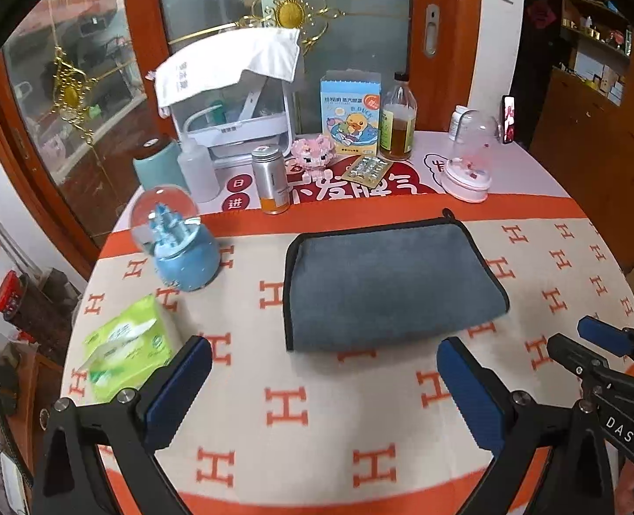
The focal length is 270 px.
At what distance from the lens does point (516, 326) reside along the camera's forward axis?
295 mm

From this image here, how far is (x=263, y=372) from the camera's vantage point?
29.0 centimetres

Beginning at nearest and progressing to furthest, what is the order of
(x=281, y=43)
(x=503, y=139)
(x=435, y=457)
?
1. (x=435, y=457)
2. (x=281, y=43)
3. (x=503, y=139)

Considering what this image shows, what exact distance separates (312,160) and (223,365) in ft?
1.239

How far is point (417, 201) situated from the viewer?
0.463 metres

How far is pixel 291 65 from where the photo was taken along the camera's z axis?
398 mm

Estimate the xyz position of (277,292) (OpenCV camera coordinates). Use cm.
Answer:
(-5.3, 4.7, 35.9)

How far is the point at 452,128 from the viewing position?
614 millimetres

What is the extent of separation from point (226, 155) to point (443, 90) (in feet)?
1.983

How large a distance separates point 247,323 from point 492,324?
329 millimetres

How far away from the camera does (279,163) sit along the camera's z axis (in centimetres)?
39.8

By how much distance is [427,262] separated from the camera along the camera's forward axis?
0.361 meters

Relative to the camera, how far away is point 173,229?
12.43 inches

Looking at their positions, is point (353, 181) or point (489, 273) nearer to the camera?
point (489, 273)

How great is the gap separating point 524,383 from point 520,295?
14.0 cm

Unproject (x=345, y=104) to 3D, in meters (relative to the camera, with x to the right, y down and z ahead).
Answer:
(0.056, -0.311, 0.485)

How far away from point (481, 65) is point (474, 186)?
0.442 metres

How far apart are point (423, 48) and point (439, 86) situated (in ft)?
0.400

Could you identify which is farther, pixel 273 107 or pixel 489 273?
pixel 273 107

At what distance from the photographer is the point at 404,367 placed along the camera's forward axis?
0.930ft

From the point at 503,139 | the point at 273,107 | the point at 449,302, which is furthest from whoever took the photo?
the point at 503,139

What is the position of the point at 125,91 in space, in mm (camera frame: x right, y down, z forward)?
(-1343, -1171, 1259)

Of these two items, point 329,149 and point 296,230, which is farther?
point 329,149
